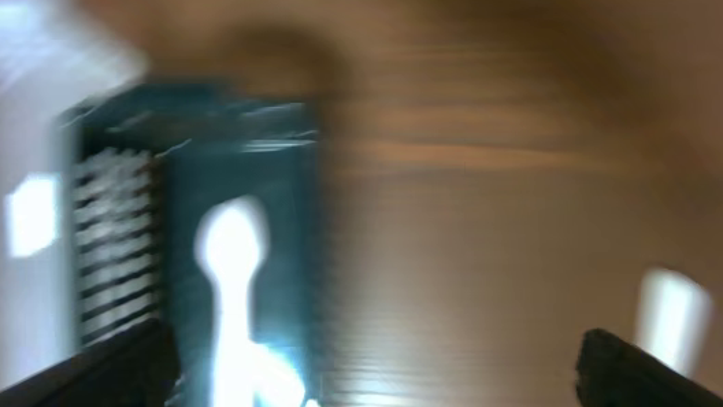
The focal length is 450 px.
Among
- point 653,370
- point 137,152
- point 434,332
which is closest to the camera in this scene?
point 653,370

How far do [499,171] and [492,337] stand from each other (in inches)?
4.53

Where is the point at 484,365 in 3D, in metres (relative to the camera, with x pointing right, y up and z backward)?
(0.085, -0.113, -0.308)

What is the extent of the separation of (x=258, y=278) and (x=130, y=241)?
3.29 inches

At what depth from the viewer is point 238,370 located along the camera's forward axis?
1.030 ft

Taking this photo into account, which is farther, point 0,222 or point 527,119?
point 0,222

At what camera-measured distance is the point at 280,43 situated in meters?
0.306

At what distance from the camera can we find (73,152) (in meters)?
0.230

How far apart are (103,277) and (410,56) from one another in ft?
0.769

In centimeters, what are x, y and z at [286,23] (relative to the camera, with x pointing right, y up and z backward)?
(-5.1, 12.4, -30.6)

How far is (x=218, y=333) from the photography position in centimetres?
31.4

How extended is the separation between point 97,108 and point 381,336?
0.221 meters

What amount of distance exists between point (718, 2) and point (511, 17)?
5.53 inches

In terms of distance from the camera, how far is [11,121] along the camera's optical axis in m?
0.318

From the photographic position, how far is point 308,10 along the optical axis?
304 mm

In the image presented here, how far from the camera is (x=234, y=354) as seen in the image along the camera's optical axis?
31.4 centimetres

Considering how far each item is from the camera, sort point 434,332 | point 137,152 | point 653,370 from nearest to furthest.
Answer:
point 653,370 → point 137,152 → point 434,332

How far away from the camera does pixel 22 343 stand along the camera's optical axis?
0.324 m

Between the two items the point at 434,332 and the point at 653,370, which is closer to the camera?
the point at 653,370

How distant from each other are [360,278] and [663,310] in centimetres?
21.1

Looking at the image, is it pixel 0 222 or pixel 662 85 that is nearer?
pixel 662 85

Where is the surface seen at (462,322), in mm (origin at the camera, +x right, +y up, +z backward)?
(70, -83, -308)

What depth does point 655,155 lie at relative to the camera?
29.7 centimetres
